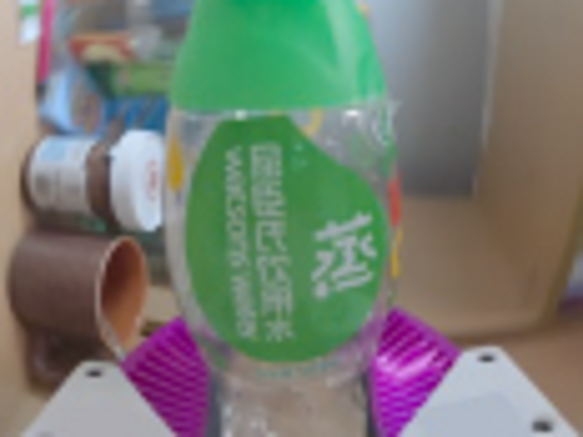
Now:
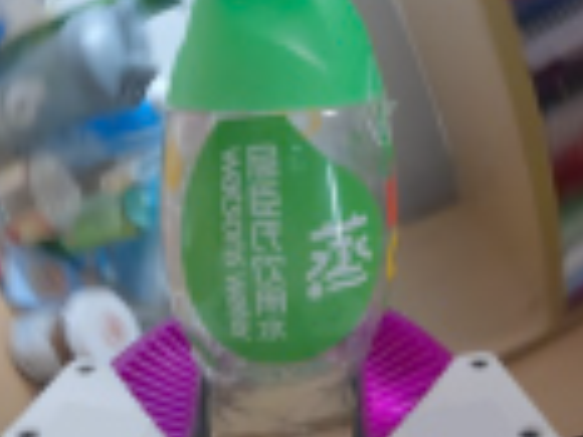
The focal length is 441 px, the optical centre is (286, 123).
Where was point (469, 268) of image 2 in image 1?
[471, 249]
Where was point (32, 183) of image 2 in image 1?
[132, 2]
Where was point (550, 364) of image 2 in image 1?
[526, 352]
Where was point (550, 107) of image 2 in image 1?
out of view
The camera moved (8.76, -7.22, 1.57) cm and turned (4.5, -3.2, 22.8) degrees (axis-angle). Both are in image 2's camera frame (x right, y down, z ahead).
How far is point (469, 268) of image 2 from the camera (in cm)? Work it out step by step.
In image 1: (471, 249)
Lens distortion: too large to triangulate
Depth ≈ 41.5 cm
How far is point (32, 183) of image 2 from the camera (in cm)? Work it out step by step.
In image 1: (132, 2)
Lens distortion: too large to triangulate
Depth ≈ 34.2 cm
